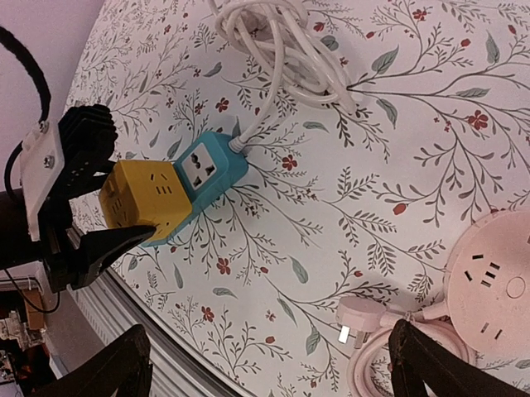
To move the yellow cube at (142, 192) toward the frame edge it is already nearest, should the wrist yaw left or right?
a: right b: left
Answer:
a
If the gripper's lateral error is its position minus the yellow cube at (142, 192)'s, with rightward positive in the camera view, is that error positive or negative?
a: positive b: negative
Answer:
a
